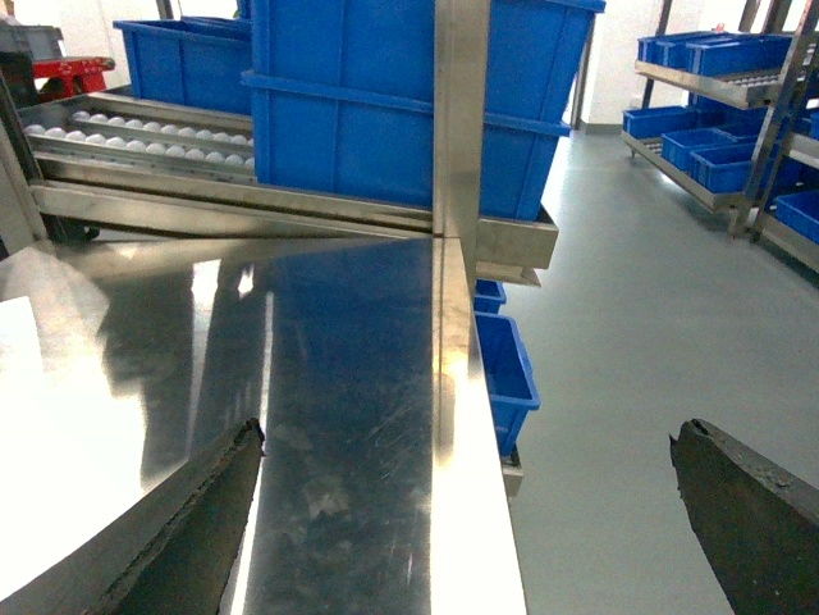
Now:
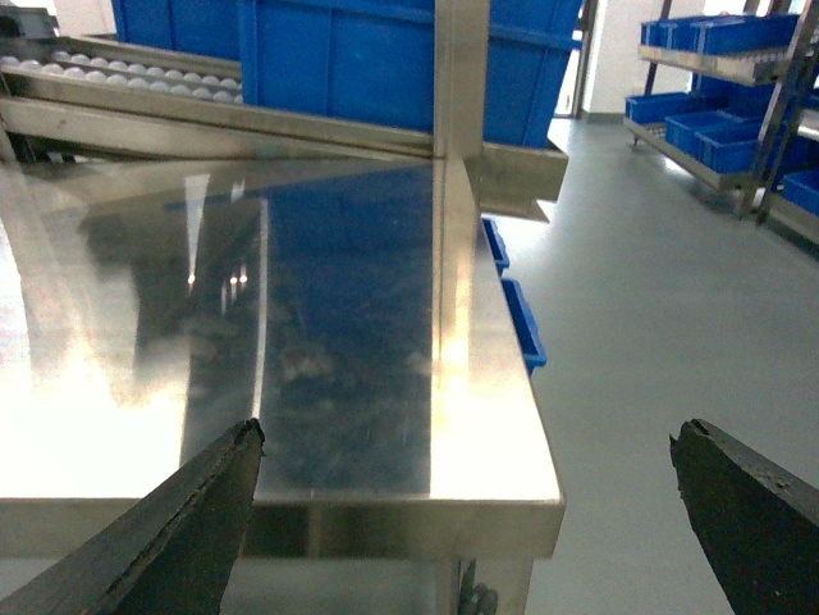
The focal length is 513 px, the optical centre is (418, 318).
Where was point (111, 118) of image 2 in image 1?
[136, 201]
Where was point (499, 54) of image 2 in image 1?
[494, 139]
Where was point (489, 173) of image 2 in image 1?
[485, 244]
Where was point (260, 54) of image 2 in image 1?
[272, 137]
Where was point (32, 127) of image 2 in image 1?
[63, 209]
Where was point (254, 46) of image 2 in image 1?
[266, 131]
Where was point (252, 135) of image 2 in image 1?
[265, 213]
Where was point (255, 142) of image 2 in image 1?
[268, 222]
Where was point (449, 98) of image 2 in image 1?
[448, 185]
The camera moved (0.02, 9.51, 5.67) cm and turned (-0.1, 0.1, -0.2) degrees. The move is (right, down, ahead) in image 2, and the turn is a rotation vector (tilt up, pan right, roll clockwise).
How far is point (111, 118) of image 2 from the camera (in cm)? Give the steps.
Match in image 1: (136, 201)
Lens distortion: small
Corrected for the turn = (136, 201) rotated by (0.1, -0.1, 0.2) degrees = (135, 199)
Disparity in y = 199 - 118 = 81 px
Pixels from centre = 199 - 318 = -119 px
Depth = (focal length · move down - pixels from centre · move ahead) / disparity = (513 · 9.51 - (-119) · 5.67) / 81 = (4878.63 - (-674.73)) / 81 = 5553.36 / 81 = 68.6 cm
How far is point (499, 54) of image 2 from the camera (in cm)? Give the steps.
Match in image 1: (494, 139)
Lens distortion: small
Corrected for the turn = (494, 139) rotated by (0.1, -0.1, 0.2) degrees = (494, 138)
Disparity in y = 138 - 54 = 84 px
Pixels from centre = 138 - 318 = -180 px
Depth = (focal length · move down - pixels from centre · move ahead) / disparity = (513 · 9.51 - (-180) · 5.67) / 84 = (4878.63 - (-1020.6)) / 84 = 5899.23 / 84 = 70.2 cm
